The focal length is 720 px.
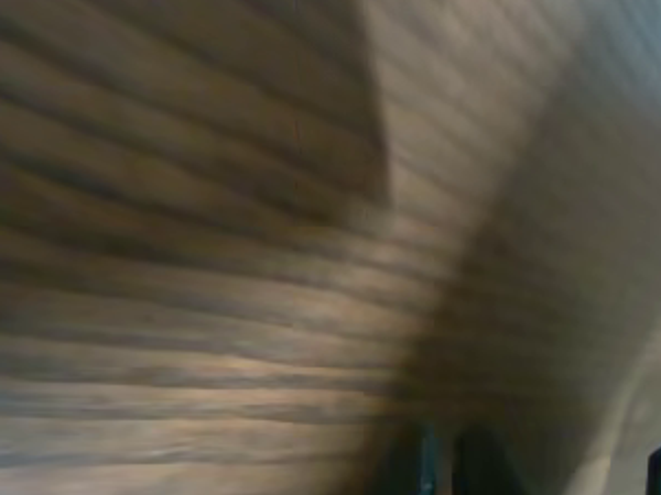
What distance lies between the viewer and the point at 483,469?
0.249 feet

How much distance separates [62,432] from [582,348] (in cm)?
18.0

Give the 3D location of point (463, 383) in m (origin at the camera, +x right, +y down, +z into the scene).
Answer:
(0.033, 0.033, 0.175)

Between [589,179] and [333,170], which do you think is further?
[589,179]

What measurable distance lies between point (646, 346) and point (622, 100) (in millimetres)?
162

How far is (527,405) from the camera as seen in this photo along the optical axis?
216mm

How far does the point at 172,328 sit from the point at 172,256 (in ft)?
0.038

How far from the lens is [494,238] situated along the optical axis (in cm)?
15.3

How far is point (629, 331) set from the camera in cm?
26.4

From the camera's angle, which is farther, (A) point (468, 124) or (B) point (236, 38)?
(A) point (468, 124)

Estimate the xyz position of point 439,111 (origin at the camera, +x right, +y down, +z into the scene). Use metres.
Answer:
(0.019, -0.023, 0.119)

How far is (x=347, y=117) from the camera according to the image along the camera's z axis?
0.105 metres

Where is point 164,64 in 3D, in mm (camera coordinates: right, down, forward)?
(-18, -20, 81)

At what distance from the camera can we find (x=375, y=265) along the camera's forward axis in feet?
0.417

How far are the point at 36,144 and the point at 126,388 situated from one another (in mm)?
38

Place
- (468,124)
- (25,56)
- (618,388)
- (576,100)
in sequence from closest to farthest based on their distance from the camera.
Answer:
(25,56)
(468,124)
(576,100)
(618,388)

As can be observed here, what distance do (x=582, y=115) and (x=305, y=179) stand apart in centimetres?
8.4

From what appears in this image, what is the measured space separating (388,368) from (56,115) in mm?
89

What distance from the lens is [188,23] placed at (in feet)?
0.265

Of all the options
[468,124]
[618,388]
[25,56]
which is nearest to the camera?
[25,56]

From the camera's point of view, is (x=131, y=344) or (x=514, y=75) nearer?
(x=131, y=344)

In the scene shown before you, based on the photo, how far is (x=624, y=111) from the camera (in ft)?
0.567

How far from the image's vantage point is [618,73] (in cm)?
16.2
